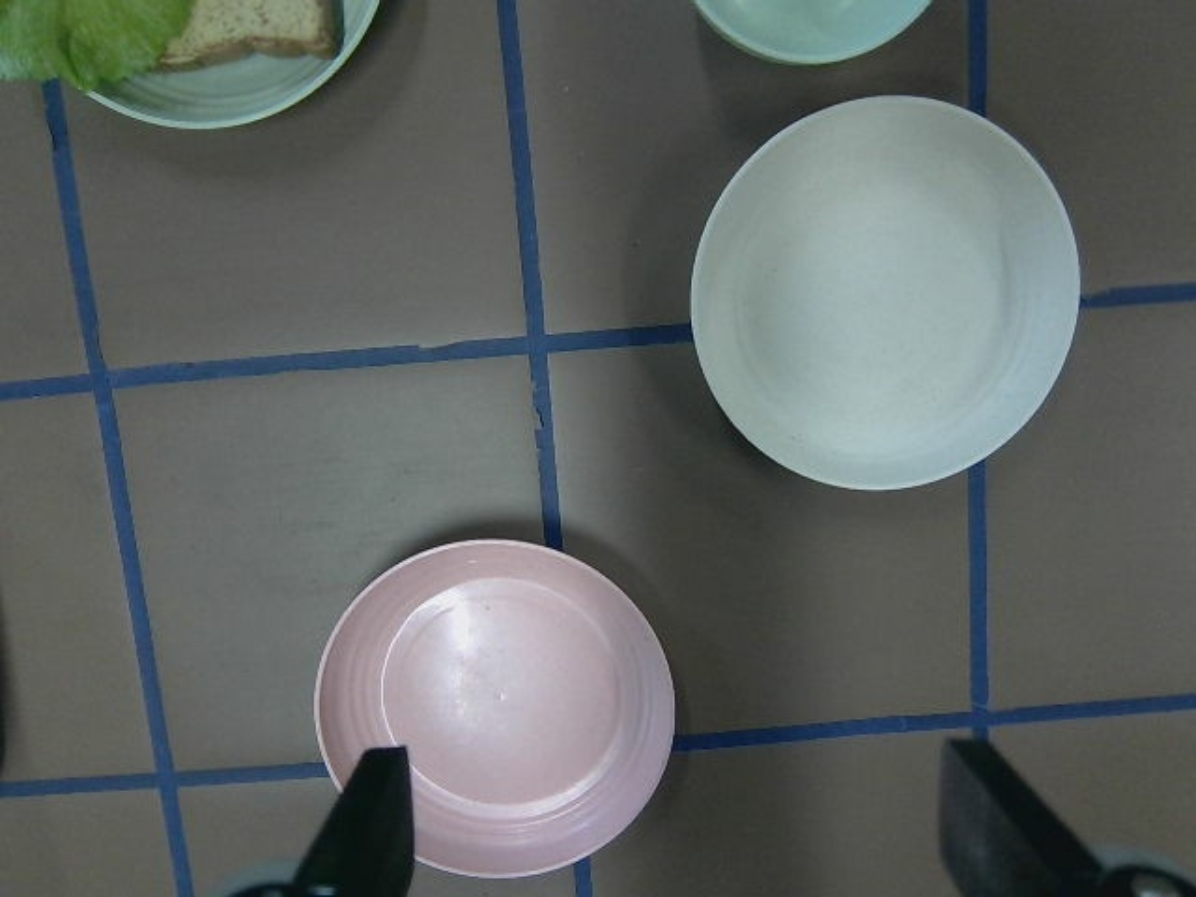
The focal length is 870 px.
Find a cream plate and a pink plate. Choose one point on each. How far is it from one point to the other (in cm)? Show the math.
Cream plate: pixel (884, 292), depth ≈ 47.1 cm
Pink plate: pixel (494, 703), depth ≈ 51.2 cm
Difference across the image ≈ 32.1 cm
Depth difference = 51.2 - 47.1 = 4.1 cm
Straight-line distance = sqrt(difference across the image^2 + depth difference^2) = sqrt(32.1^2 + 4.1^2) = 32.4 cm
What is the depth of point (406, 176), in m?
0.466
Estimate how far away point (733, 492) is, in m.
0.494
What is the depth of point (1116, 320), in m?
0.479
